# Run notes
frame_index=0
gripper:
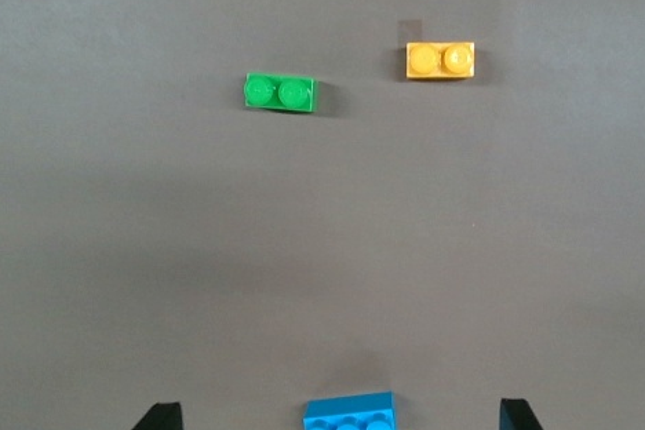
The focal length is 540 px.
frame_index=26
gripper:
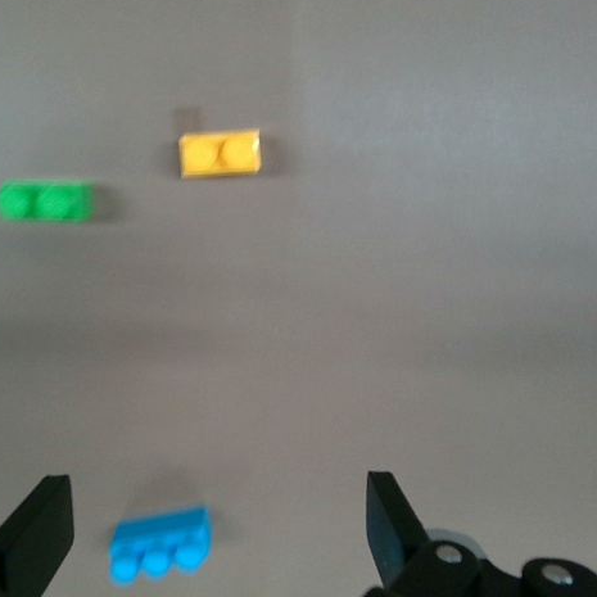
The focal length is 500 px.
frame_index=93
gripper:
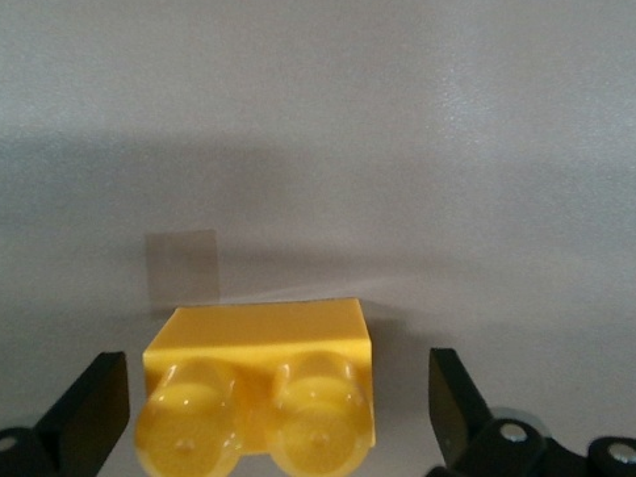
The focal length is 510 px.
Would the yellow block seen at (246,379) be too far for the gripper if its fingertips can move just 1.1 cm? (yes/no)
yes
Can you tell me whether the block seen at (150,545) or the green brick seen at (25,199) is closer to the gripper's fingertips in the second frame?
the green brick
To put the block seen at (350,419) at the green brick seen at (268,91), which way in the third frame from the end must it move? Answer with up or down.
up
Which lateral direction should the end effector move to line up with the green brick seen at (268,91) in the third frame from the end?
left
